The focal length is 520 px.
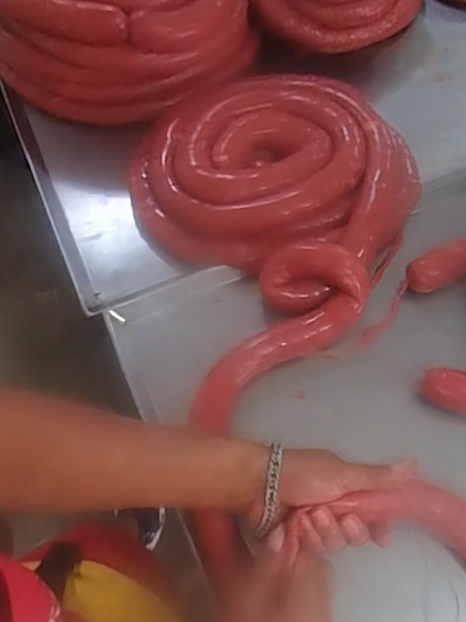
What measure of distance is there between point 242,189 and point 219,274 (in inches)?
3.76

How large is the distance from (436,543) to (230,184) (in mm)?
405

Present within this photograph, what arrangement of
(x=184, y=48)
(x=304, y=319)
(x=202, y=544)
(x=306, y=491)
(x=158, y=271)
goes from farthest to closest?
(x=184, y=48), (x=158, y=271), (x=304, y=319), (x=202, y=544), (x=306, y=491)

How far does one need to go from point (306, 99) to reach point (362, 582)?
1.720 feet

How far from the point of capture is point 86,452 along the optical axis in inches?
14.69

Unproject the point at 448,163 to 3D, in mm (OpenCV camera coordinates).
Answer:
(294, -200, 690)

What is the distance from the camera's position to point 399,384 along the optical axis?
52.8 cm

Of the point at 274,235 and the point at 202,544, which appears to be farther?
the point at 274,235

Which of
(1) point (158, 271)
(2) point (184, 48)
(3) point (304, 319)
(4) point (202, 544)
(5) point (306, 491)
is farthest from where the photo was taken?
(2) point (184, 48)

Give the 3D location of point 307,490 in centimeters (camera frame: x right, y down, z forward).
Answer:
(5.8, 13.9, 39.2)

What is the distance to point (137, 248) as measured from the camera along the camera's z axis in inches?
23.92

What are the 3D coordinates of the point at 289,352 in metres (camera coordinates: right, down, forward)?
(0.057, 0.042, 0.513)

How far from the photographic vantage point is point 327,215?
1.846ft

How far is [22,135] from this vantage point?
73.9cm

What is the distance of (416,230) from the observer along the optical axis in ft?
1.955

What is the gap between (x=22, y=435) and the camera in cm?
35.8

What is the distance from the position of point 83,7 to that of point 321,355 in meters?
0.464

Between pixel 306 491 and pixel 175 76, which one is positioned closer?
pixel 306 491

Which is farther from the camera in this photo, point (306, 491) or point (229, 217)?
point (229, 217)

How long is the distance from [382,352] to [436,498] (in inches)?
6.38

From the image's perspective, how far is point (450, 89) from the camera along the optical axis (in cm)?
70.4

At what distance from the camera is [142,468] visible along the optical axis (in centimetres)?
38.4

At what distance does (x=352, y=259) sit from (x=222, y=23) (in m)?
0.360
